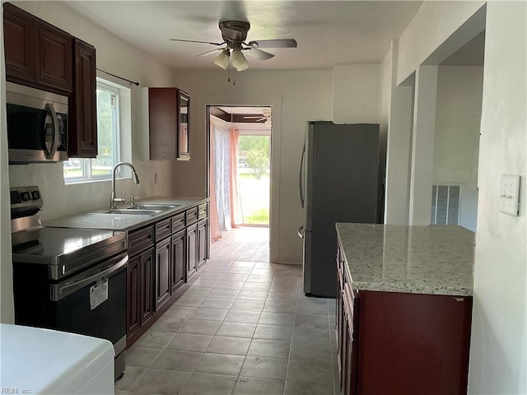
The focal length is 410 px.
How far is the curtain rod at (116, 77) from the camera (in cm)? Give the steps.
Endpoints: (97, 70), (139, 84)
Actual size: about 41.9 cm
Apparent size = sqrt((139 - 97)^2 + (84 - 70)^2) = 44 px
Distance = focal length * actual size / apparent size = 410 * 41.9 / 44 = 390.4 cm
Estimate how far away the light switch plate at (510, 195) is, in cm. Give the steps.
Endpoints: (510, 174), (509, 215)
Actual size: about 11.6 cm
Apparent size = sqrt((510 - 509)^2 + (215 - 174)^2) = 41 px
Distance = focal length * actual size / apparent size = 410 * 11.6 / 41 = 116.0 cm
